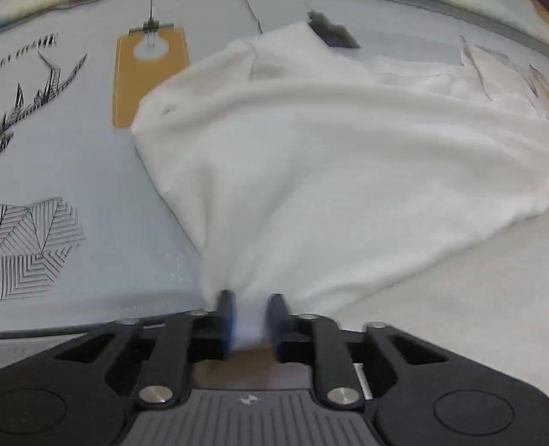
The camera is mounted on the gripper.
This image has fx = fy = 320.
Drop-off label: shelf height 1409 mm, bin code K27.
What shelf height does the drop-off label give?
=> The label gives a shelf height of 1409 mm.
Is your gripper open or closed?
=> It looks partly open.
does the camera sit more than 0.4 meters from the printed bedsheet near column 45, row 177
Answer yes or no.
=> No.
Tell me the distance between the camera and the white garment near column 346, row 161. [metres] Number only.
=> 0.201
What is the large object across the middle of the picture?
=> It is a piece of white cloth, folded or bunched up.
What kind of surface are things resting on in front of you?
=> They are on a pale grey surface printed with dark lines and patterns.
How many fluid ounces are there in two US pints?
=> There are 32 US fluid ounces in two US pints.
